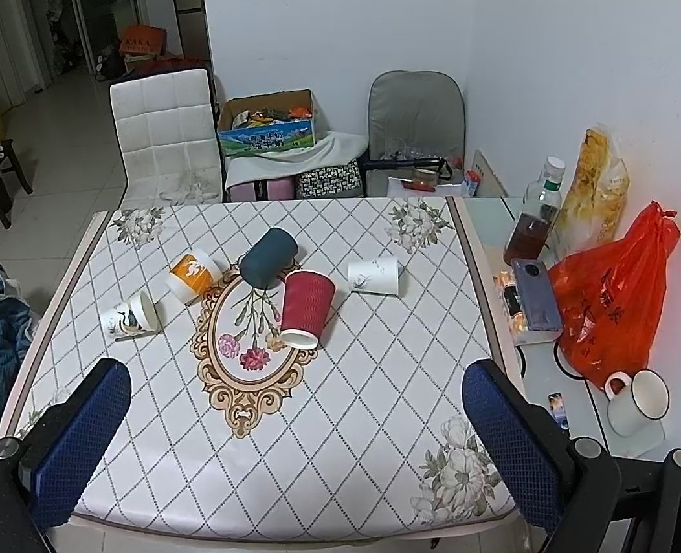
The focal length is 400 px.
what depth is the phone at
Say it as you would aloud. Six hundred sixty-five millimetres
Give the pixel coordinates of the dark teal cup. (267, 257)
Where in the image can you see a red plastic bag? (616, 293)
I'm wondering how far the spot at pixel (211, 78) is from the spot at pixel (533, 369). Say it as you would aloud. One thousand four hundred sixteen millimetres
